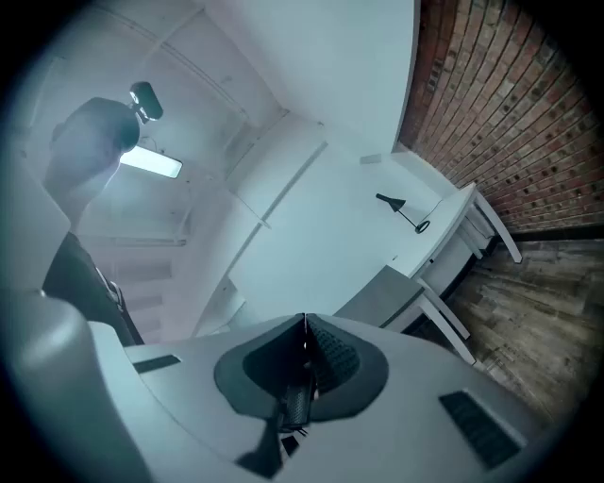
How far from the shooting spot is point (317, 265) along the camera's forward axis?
4.780 feet

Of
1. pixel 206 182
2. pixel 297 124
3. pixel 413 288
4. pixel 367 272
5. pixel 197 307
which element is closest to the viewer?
pixel 413 288

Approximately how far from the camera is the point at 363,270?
129.8cm

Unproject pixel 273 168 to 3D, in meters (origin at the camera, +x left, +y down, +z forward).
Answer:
(0.411, -0.919, 1.599)

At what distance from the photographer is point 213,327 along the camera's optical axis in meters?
2.410

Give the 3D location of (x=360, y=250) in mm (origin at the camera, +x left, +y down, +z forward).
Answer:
(-518, 68, 1311)

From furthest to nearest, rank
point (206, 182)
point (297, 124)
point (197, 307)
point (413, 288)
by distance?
1. point (197, 307)
2. point (206, 182)
3. point (297, 124)
4. point (413, 288)

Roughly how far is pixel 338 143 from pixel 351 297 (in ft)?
5.166

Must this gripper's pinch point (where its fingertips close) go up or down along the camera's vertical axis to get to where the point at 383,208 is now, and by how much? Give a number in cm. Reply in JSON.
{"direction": "up", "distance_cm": 38.1}

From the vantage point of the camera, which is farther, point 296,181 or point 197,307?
point 197,307

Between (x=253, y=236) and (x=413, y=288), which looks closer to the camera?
(x=413, y=288)

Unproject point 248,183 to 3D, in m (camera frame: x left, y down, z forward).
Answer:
(0.770, -0.795, 1.725)

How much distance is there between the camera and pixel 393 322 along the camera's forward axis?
0.560 metres

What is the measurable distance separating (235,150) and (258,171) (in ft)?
1.967

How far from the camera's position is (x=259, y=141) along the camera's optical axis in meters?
1.681

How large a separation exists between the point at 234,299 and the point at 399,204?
2585mm

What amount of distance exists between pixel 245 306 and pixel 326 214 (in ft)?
6.436

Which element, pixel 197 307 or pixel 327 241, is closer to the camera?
pixel 327 241

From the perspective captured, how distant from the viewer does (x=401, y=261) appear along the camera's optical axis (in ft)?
3.115

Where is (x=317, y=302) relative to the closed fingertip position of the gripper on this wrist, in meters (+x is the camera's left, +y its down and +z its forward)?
(-0.121, 0.577, 1.344)

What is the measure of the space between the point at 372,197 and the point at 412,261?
0.751 metres

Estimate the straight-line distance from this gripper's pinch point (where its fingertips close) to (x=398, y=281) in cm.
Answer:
87.9

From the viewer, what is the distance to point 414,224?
44.77 inches

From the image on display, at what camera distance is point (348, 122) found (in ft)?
3.601

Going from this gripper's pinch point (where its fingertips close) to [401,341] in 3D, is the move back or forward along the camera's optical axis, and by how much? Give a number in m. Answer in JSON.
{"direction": "back", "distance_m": 0.048}

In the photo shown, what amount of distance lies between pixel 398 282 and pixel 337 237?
749 millimetres

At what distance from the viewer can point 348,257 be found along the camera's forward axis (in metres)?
1.350
